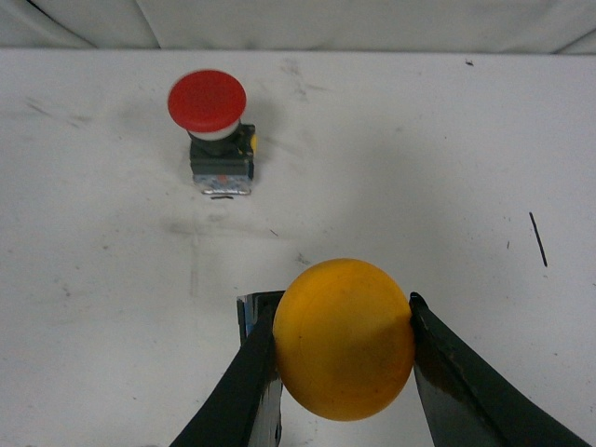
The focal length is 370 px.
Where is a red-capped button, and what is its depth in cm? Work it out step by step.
Position in the image: (208, 100)
Endpoints: (168, 101), (245, 101)
Apparent size = 245 - 168 = 77 px
Real size ≈ 3.7 cm
Depth = focal length × real size / apparent size = 370 × 3.7 / 77 = 17.8 cm
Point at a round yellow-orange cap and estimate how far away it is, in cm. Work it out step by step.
Position in the image: (342, 330)
Endpoints: (335, 259), (352, 419)
Apparent size = √((352 - 335)² + (419 - 259)²) = 161 px
Real size ≈ 3.8 cm
Depth = focal length × real size / apparent size = 370 × 3.8 / 161 = 8.7 cm
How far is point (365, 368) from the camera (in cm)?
8.5
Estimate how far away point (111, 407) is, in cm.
19.3
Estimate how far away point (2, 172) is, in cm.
24.6
